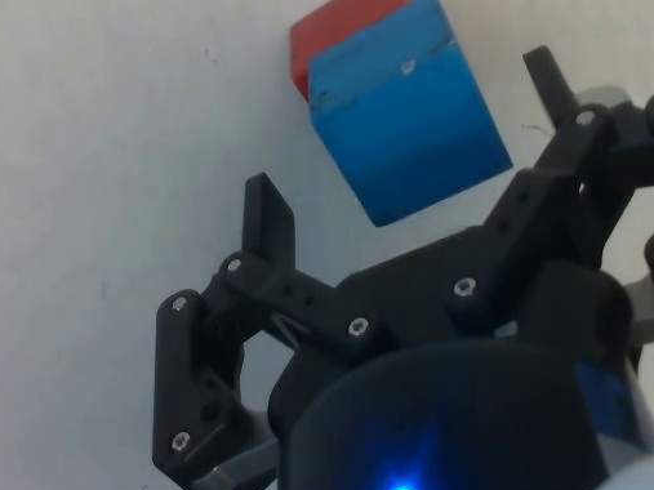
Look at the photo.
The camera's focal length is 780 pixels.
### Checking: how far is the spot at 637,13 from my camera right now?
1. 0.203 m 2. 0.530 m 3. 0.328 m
3

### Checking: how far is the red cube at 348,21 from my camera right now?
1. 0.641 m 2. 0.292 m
2

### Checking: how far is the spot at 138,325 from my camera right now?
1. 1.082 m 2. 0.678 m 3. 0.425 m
3

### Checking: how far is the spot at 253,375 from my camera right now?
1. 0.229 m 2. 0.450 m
2

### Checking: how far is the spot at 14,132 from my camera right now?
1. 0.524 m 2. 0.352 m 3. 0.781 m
2

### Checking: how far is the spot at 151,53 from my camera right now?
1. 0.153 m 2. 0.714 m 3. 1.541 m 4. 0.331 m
4

